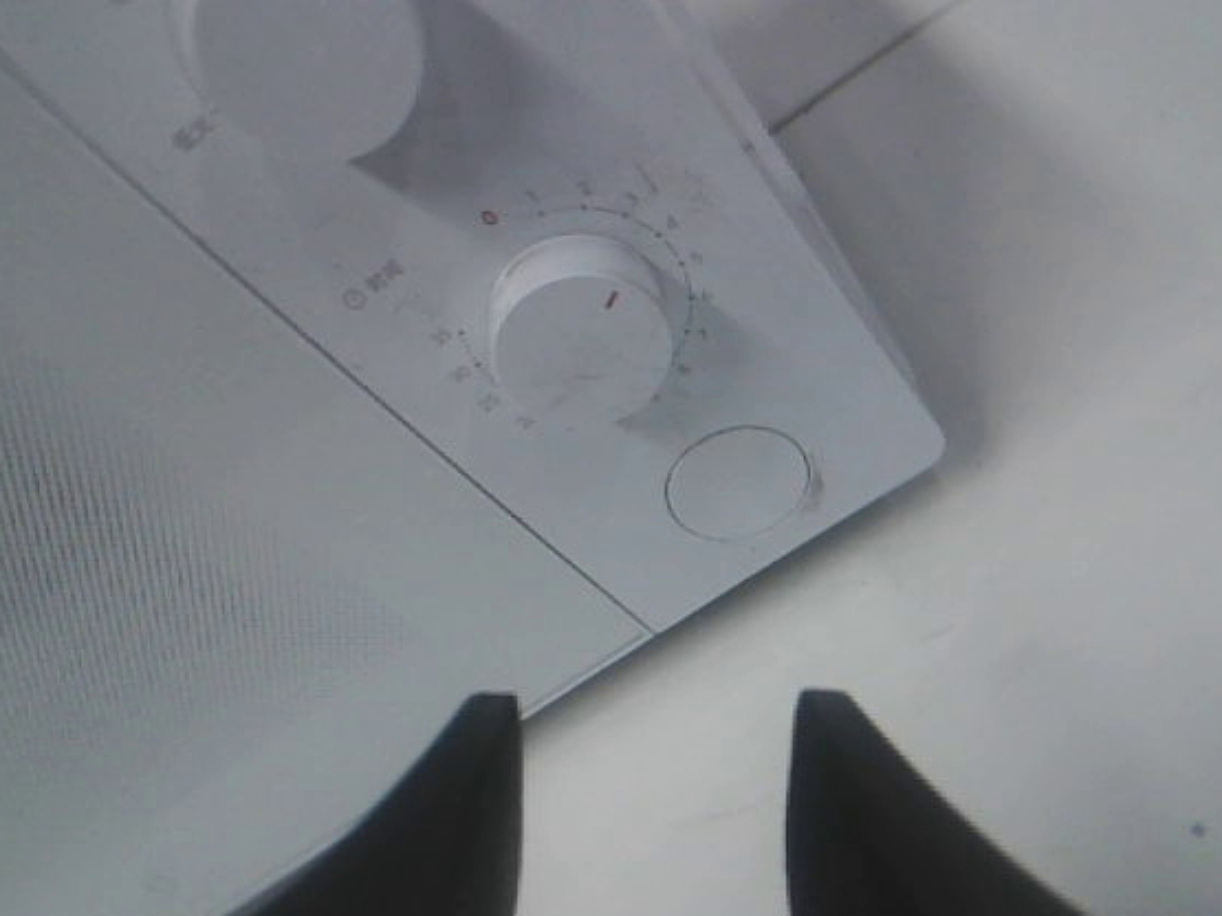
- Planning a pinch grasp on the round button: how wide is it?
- 1.4 inches.
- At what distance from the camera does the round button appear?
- 10.5 inches.
